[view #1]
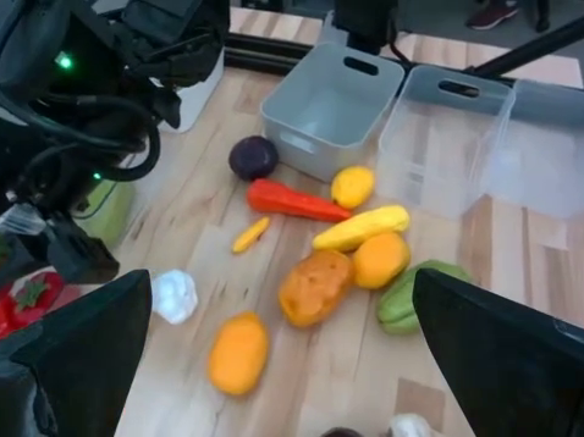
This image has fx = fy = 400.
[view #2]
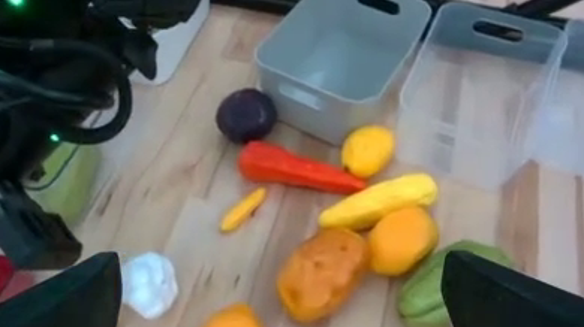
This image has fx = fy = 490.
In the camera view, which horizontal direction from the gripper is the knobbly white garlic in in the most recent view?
left
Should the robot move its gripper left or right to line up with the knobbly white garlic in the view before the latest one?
left
